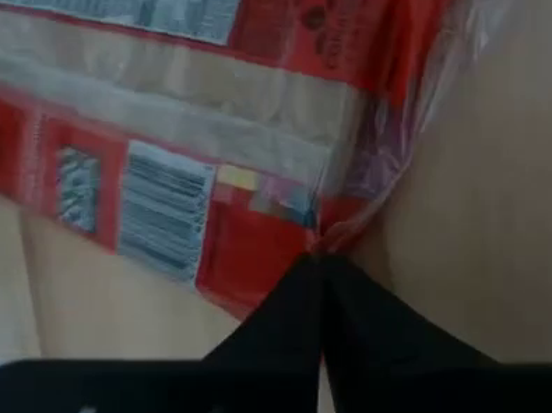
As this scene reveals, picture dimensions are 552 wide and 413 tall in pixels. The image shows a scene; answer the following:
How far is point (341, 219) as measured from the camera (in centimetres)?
10.9

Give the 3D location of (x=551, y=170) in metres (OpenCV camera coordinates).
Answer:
(0.057, -0.007, 0.092)

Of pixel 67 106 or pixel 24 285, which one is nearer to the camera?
pixel 67 106

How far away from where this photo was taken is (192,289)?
0.126m

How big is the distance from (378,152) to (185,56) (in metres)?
0.059

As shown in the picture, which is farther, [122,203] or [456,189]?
[122,203]

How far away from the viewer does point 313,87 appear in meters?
0.107

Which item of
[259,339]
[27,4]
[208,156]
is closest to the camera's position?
[259,339]

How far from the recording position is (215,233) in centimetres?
12.1

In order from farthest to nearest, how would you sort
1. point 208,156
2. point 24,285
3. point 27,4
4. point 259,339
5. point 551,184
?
point 24,285 > point 27,4 > point 208,156 > point 551,184 > point 259,339

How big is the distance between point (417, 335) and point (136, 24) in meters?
0.113

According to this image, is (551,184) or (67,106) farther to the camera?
(67,106)

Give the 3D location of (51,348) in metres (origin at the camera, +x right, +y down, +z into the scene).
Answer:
(-0.081, 0.051, 0.164)

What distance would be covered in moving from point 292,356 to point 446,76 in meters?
0.072

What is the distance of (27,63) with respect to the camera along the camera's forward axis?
0.147m

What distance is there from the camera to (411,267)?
0.346 feet

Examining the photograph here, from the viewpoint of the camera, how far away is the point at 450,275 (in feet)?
0.333

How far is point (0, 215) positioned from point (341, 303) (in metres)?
0.150

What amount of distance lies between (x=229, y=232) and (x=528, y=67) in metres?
0.079

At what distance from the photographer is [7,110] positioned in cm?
15.1

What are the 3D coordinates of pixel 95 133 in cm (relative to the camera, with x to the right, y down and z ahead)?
(-5.4, -2.2, 13.6)

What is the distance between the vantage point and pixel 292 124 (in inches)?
4.35
